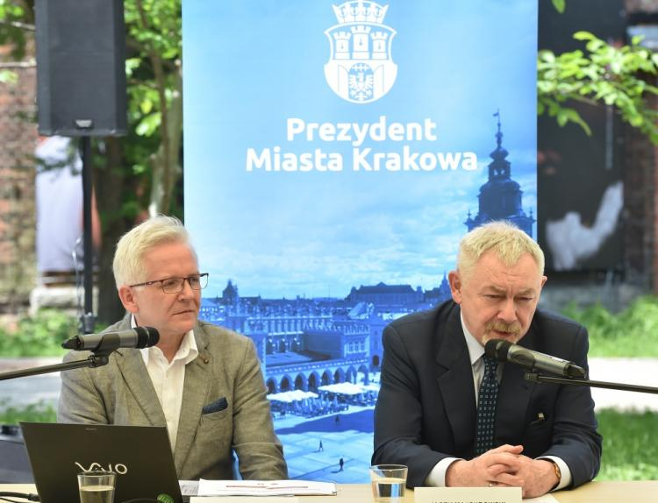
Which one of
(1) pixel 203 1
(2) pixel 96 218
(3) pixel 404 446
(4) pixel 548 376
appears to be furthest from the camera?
(2) pixel 96 218

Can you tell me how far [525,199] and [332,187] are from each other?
2.71 ft

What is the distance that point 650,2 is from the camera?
2216 centimetres

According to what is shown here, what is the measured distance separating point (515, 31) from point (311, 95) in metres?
0.93

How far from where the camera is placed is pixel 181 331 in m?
6.04

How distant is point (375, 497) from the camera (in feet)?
15.2

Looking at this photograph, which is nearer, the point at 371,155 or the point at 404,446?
the point at 404,446

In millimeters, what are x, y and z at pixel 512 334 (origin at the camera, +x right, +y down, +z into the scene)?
(543, 245, 5703)

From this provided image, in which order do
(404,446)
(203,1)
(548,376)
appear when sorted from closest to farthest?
1. (548,376)
2. (404,446)
3. (203,1)

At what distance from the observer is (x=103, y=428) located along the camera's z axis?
462 centimetres

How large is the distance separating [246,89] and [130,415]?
2.52m

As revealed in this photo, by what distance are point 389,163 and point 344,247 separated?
407 millimetres

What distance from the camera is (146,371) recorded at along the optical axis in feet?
20.1

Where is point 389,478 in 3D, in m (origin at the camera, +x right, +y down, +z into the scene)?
(0.15, 0.54, 4.61)

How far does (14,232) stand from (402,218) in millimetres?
14142

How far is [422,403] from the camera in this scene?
606 cm

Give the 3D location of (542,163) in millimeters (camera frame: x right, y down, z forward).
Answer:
(2395, -989, 21653)

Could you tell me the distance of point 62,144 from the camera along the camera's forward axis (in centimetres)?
2144

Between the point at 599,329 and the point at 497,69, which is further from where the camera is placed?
the point at 599,329

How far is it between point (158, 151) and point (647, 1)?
8.38 meters

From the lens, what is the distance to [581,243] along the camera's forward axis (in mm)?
21847

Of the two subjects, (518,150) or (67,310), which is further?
(67,310)

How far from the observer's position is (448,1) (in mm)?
8297
